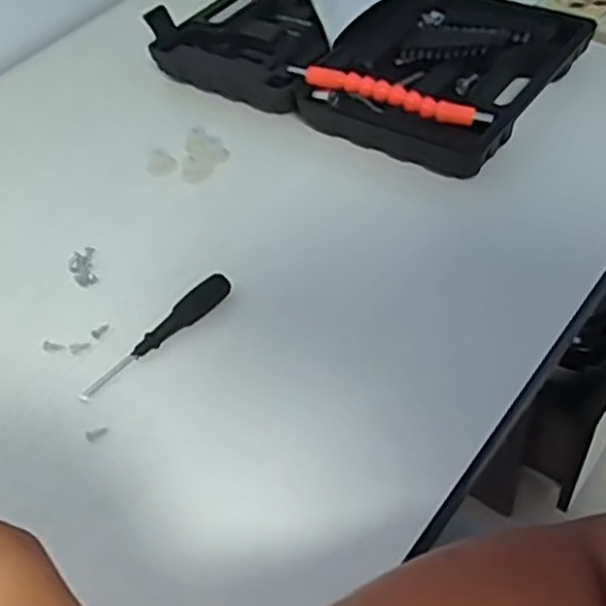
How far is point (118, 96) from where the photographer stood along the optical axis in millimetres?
659

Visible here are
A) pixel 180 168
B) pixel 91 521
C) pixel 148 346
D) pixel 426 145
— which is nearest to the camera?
pixel 91 521

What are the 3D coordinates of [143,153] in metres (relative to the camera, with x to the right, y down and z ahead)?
(-0.135, -0.126, 0.605)

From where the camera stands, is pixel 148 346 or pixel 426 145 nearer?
pixel 148 346

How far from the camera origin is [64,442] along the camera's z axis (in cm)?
42.8

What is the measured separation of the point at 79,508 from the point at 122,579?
0.158ft

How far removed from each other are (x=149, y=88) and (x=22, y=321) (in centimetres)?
27.3

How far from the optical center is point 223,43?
69.6 centimetres

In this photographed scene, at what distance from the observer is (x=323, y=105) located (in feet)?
1.918

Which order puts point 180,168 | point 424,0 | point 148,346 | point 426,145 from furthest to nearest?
point 424,0 > point 180,168 > point 426,145 > point 148,346

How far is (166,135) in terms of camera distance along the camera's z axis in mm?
624

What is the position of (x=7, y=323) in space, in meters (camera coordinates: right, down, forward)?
(-0.205, 0.014, 0.498)

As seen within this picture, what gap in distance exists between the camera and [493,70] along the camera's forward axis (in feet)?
2.003

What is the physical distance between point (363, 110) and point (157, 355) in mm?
267

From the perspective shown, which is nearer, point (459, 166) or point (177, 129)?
point (459, 166)

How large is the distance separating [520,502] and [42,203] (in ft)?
2.902

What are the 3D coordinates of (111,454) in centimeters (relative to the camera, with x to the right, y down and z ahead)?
(-11.1, 8.8, 42.1)

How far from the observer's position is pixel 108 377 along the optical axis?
455 millimetres

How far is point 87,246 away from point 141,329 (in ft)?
0.327

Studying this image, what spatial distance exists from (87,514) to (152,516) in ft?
0.115

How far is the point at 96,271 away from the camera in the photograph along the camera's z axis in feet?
1.717

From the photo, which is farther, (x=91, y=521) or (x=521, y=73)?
(x=521, y=73)

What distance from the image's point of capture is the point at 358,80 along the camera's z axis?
0.571m
